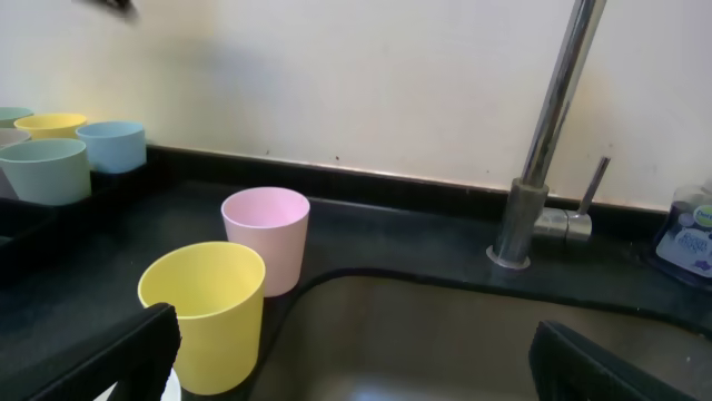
Input: sideways offset the faucet at (530, 221) vs gripper
Answer in cm. Return JSON. Positive means right.
Output: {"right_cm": 15.5}
Input: Measure the gap from the fingertips to the yellow cup at (206, 277). Answer in cm. Return JSON.
Output: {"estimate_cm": 18.8}
Input: I need to line up with the soap bottle. How far sideways in cm? Return JSON. Count right as positive.
Output: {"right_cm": 31.6}
